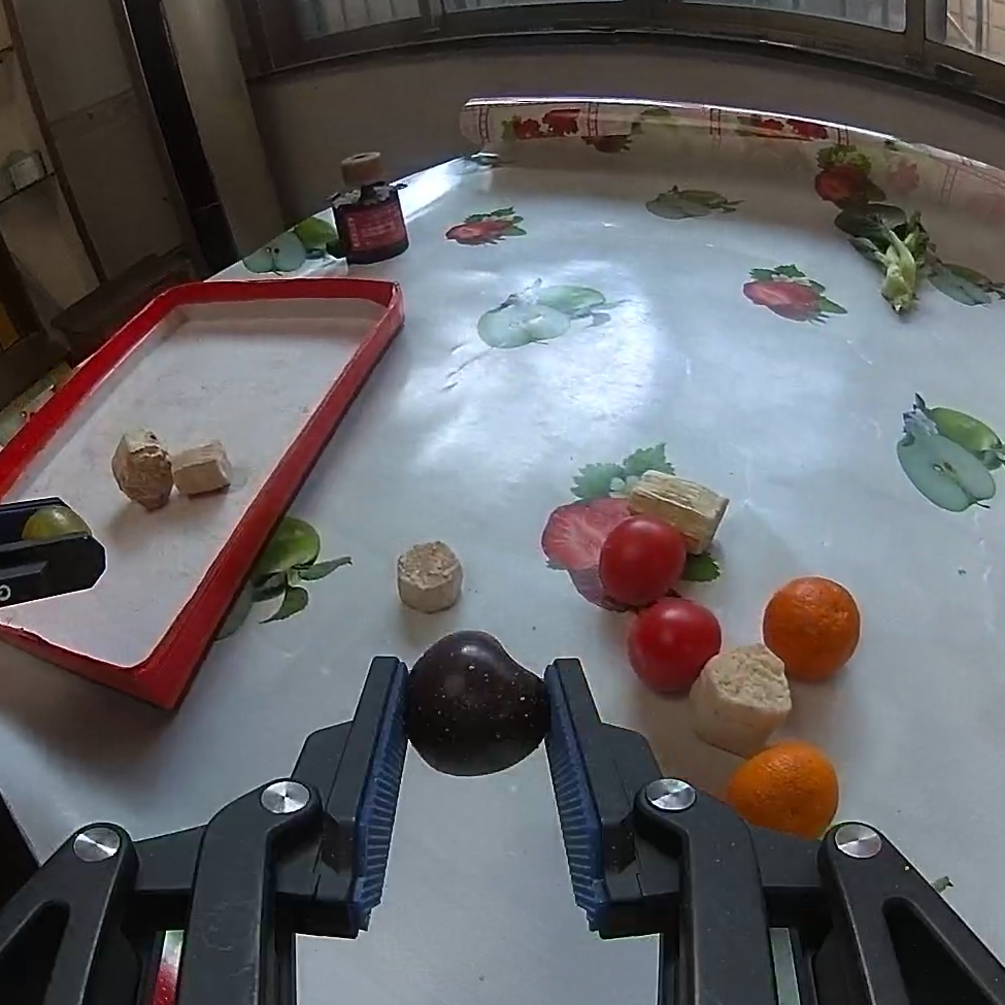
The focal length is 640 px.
Numbering the items starting from the image's left edge, which gets number 1, the red tomato seen at (674, 638) or the dark purple fruit seen at (474, 712)? Return JSON.
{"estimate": "the dark purple fruit"}
If the image were spun a whole turn in its own plane, would the dark purple fruit seen at (474, 712) lie to the left or right of the red tomato seen at (674, 638)? Return JSON.
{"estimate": "left"}
If the red tomato seen at (674, 638) and the dark purple fruit seen at (474, 712) were towed in a line straight toward the camera, would the red tomato seen at (674, 638) be in front? Return JSON.
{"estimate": "no"}
